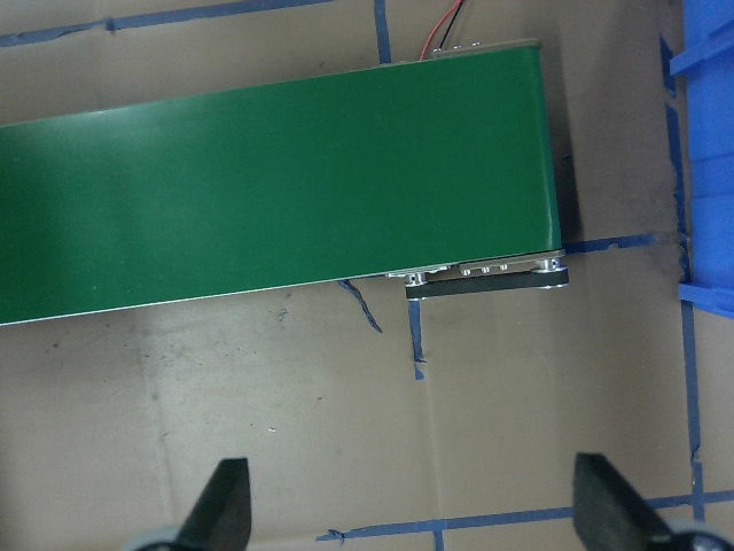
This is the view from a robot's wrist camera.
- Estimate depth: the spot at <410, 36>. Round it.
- The spot at <410, 36> lies at roughly 46 cm from the camera.
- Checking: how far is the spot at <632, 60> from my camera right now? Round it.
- The spot at <632, 60> appears at a camera distance of 45 cm.
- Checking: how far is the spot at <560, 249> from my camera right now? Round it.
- The camera sees the spot at <560, 249> at a depth of 40 cm.
